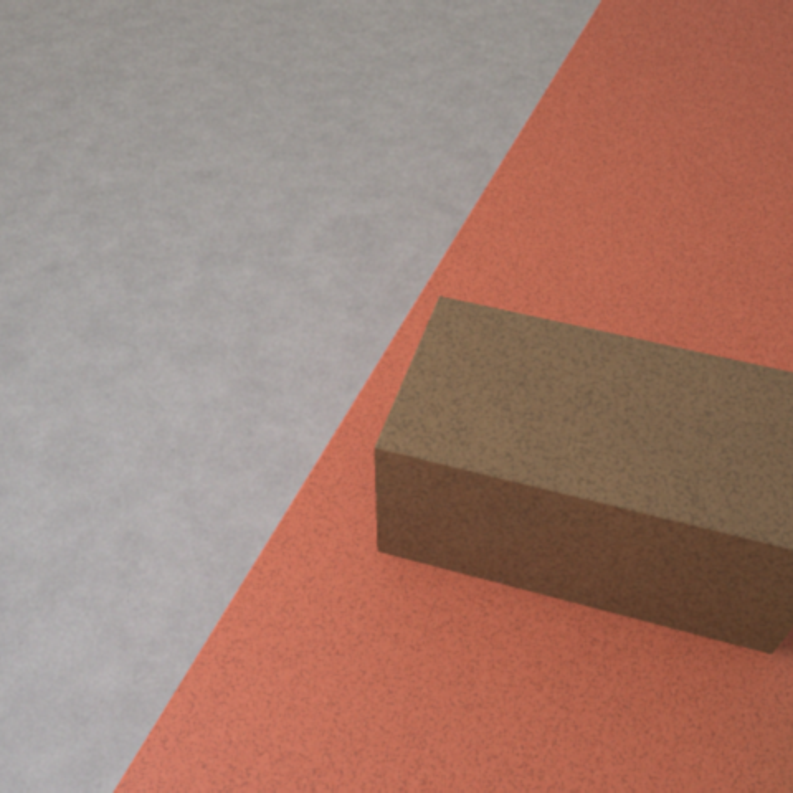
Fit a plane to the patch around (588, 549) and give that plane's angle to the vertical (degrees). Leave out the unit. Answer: 0
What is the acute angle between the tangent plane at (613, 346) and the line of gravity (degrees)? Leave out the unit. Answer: 90
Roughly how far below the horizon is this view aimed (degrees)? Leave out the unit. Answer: 48
